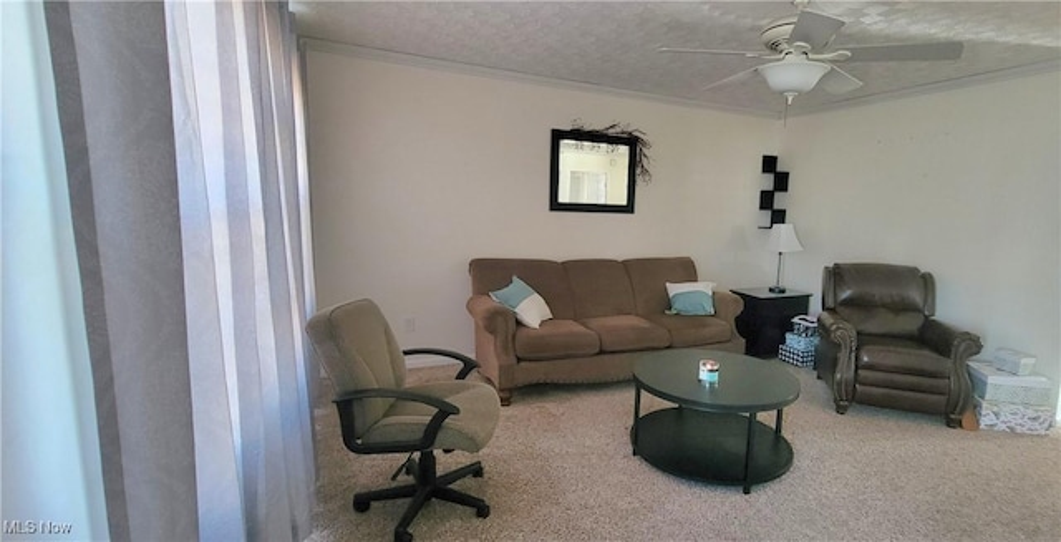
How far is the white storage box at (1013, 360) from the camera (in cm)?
325.0
